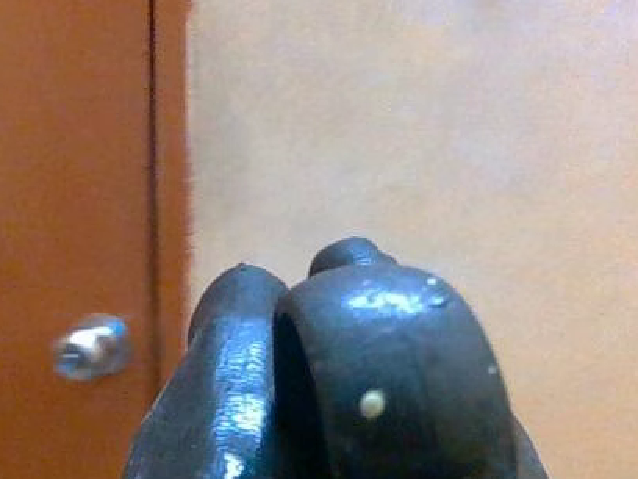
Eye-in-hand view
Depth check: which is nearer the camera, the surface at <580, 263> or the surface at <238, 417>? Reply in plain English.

The surface at <238, 417> is in front.

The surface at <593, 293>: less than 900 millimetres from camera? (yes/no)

yes

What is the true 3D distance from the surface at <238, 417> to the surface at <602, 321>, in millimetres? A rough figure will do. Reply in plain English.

Looks like 580 millimetres.

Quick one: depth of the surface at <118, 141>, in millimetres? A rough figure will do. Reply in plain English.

Roughly 594 millimetres from the viewpoint.

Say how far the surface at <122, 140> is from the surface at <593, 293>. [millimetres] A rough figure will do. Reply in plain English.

Best guess: 448 millimetres.

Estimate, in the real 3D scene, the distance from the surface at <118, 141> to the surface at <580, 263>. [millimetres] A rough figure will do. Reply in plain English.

It comes to 434 millimetres.

